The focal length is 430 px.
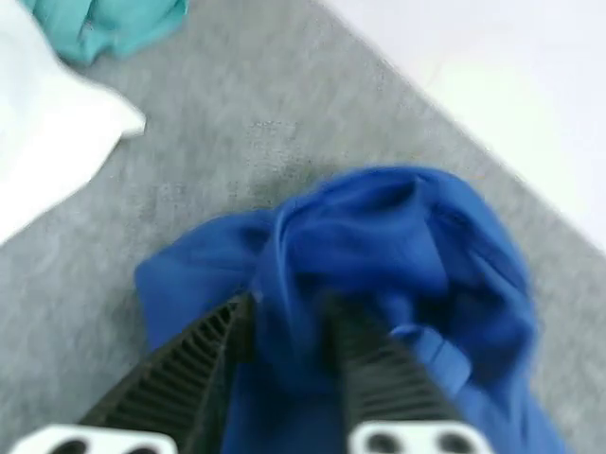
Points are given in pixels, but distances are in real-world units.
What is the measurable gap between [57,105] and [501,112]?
27.8 centimetres

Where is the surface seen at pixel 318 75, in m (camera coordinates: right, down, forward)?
(0.016, -0.108, 0.313)

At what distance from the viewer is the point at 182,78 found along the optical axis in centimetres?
27.0

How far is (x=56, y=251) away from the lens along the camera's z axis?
188mm

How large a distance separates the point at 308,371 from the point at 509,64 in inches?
10.41

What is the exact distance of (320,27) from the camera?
347 millimetres

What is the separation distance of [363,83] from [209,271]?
22.9 cm

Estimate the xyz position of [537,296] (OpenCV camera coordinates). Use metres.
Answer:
(0.141, 0.043, 0.252)

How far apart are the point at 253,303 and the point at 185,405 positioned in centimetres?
4.4

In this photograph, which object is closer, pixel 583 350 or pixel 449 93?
pixel 583 350

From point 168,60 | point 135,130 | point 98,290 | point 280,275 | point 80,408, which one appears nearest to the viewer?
point 280,275

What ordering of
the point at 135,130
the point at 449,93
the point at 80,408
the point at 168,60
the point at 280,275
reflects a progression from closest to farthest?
the point at 280,275 < the point at 80,408 < the point at 135,130 < the point at 168,60 < the point at 449,93

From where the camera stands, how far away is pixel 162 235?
0.683 feet

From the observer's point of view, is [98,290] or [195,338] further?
[98,290]

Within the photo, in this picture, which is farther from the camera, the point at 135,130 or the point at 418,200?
the point at 135,130

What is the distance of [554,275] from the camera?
0.869ft

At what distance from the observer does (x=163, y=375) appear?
3.61 inches

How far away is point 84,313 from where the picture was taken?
0.586 feet

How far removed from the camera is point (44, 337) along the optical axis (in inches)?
6.66

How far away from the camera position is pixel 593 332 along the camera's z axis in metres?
0.248

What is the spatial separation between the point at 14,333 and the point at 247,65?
0.215 metres

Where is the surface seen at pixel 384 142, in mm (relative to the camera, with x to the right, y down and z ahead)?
(60, -55, 291)
